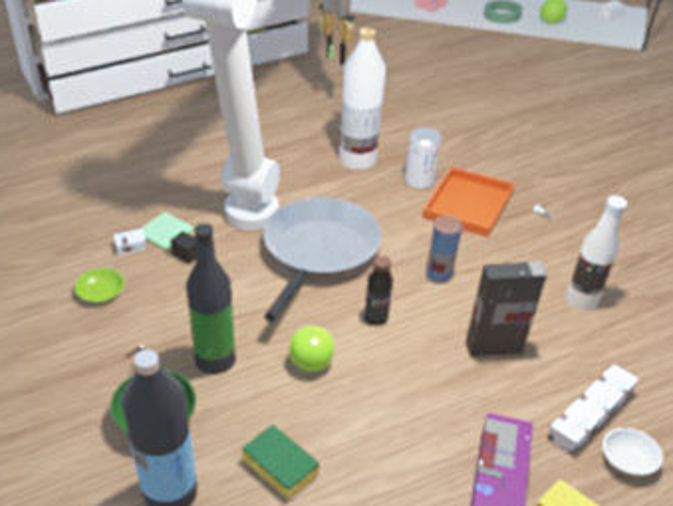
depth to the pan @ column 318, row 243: 1.69m
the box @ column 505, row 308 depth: 1.40m
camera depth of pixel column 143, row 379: 1.02m
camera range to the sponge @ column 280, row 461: 1.23m
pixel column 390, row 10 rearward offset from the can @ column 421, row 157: 0.74m
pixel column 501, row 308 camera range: 1.40m
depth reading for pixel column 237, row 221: 1.71m
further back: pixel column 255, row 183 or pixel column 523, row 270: Pixel column 255, row 183
